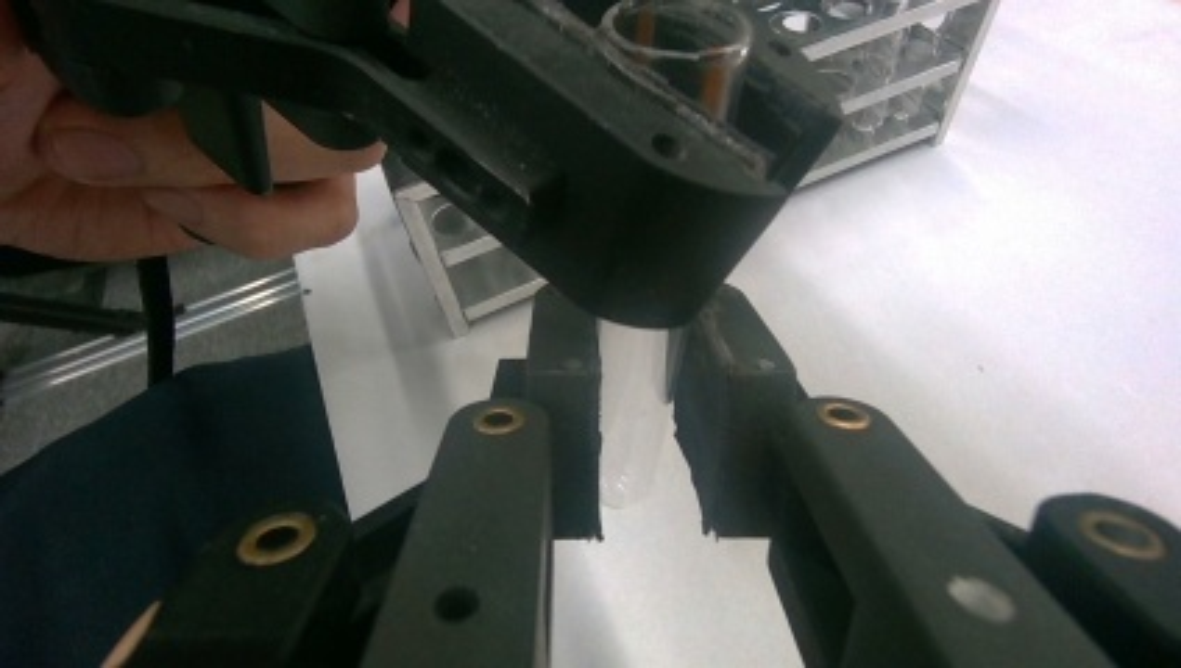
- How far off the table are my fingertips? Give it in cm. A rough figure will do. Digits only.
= 9
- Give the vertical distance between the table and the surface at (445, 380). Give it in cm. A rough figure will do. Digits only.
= 0
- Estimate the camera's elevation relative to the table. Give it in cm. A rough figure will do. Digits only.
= 18
